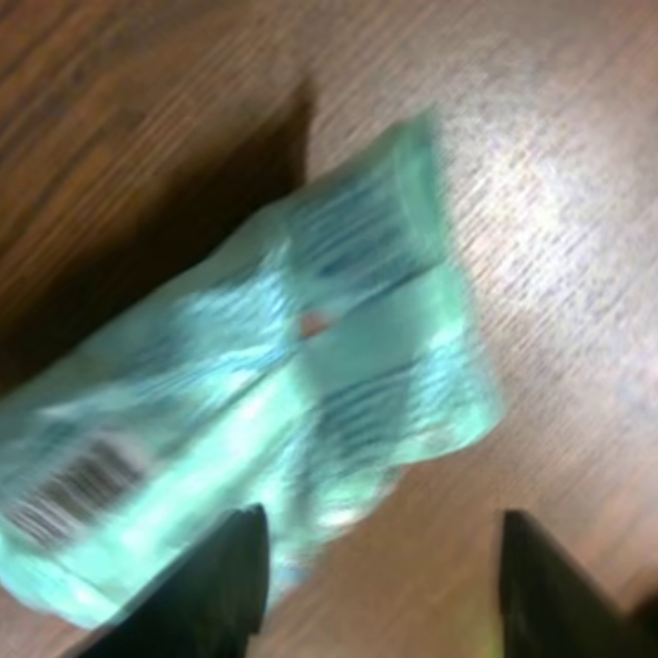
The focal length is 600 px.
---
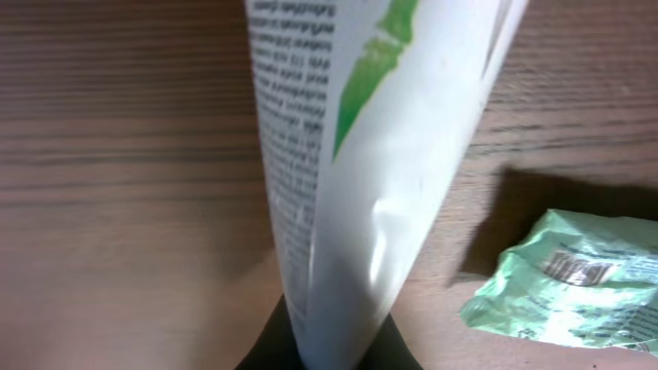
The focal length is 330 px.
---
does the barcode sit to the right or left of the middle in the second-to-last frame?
left

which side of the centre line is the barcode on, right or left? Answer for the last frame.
right

